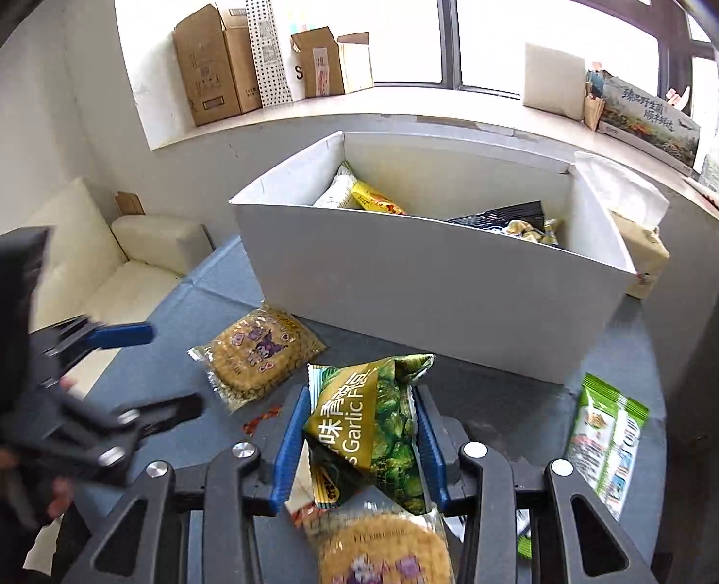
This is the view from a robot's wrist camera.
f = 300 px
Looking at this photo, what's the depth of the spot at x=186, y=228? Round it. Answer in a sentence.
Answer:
The spot at x=186, y=228 lies at roughly 75 centimeters from the camera.
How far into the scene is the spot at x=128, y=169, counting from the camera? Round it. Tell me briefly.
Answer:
The spot at x=128, y=169 is at a depth of 76 centimeters.
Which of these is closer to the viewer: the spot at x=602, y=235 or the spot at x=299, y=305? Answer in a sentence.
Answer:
Of the spot at x=602, y=235 and the spot at x=299, y=305, the camera is closer to the spot at x=602, y=235.
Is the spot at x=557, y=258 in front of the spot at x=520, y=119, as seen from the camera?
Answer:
Yes.
